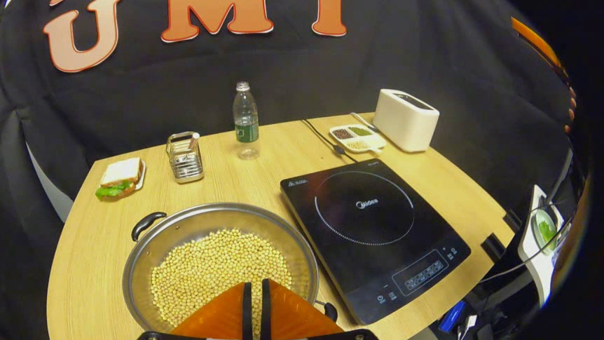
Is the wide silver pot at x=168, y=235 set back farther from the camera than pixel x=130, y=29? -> No.
